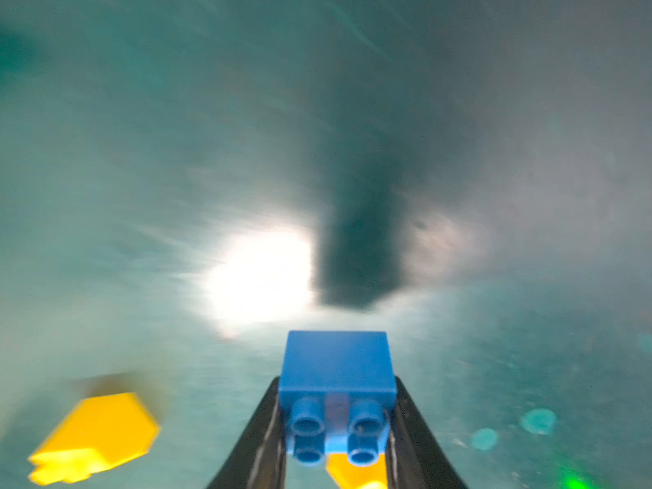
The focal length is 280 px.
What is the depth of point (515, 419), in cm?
14.3
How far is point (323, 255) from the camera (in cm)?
11.4
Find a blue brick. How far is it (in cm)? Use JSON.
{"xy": [337, 374], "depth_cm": 7.5}
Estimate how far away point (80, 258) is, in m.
0.125
